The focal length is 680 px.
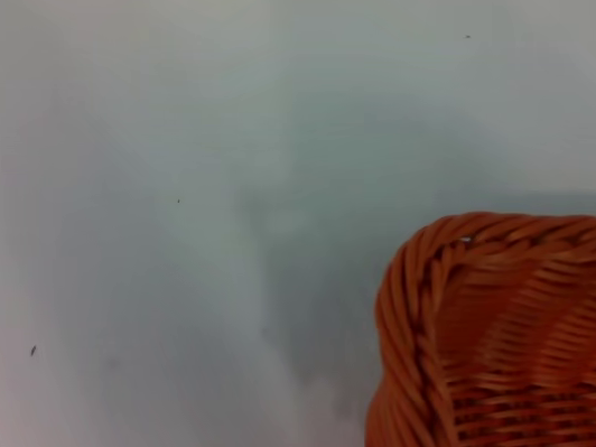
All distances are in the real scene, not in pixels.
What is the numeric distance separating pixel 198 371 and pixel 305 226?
75 mm

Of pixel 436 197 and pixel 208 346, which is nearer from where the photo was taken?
pixel 208 346

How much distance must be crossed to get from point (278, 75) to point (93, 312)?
0.135 meters

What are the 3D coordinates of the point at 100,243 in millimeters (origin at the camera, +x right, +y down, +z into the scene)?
(-74, 8, 255)

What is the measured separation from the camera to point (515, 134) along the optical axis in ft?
1.096

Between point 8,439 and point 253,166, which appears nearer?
point 8,439

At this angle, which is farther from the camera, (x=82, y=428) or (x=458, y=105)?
(x=458, y=105)

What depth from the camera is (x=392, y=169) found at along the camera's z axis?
1.003ft

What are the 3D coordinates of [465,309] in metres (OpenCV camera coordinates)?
(0.058, 0.030, 0.237)

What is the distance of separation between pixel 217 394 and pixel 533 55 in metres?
0.241

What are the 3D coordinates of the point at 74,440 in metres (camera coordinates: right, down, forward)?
(-0.074, 0.072, 0.225)

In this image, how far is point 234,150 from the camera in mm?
288

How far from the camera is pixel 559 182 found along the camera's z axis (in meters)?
0.329

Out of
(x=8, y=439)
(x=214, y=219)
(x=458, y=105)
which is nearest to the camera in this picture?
(x=8, y=439)

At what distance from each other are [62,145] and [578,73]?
0.855 feet

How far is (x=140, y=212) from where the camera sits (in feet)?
0.868

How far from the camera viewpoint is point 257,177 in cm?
28.5

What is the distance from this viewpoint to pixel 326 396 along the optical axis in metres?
0.255

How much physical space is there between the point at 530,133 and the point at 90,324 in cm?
22.4

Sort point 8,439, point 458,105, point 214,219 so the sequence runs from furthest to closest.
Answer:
point 458,105
point 214,219
point 8,439

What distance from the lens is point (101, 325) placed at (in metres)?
0.243

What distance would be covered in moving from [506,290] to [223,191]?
117mm

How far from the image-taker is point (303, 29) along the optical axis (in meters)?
0.325
